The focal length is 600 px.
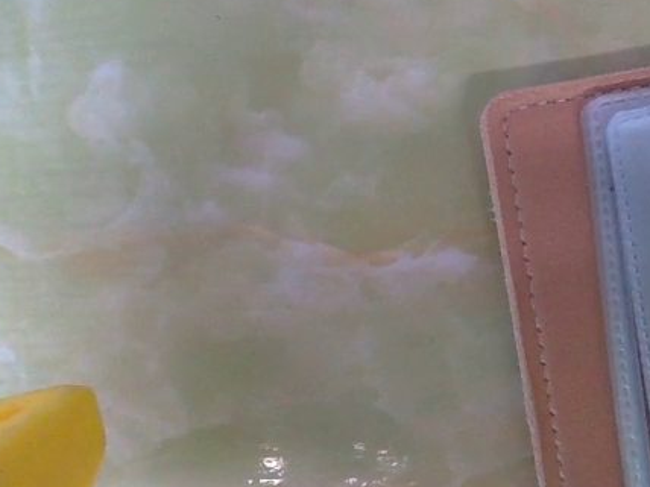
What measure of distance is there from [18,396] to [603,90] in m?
0.099

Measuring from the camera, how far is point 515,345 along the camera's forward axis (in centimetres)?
10.3

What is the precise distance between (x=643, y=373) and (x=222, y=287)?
0.237 ft

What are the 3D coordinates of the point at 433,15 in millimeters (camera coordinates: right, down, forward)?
(18, -38, 97)

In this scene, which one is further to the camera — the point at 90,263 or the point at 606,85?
the point at 90,263

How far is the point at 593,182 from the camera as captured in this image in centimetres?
8.8

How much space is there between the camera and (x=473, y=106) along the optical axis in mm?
98

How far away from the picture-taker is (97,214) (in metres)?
0.111

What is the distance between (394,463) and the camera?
0.109 m

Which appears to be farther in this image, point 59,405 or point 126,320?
point 126,320

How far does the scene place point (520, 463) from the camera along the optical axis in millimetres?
106

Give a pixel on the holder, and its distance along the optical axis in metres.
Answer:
(549, 333), 0.099 metres

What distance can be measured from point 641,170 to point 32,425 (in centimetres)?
9.3

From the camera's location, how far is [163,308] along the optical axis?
0.112 meters

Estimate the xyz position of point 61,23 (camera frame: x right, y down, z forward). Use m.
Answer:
(-0.046, -0.039, 0.107)

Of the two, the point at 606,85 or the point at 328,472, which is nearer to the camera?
the point at 606,85

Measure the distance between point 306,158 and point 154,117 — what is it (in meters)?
0.028

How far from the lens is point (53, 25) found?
10.8 centimetres
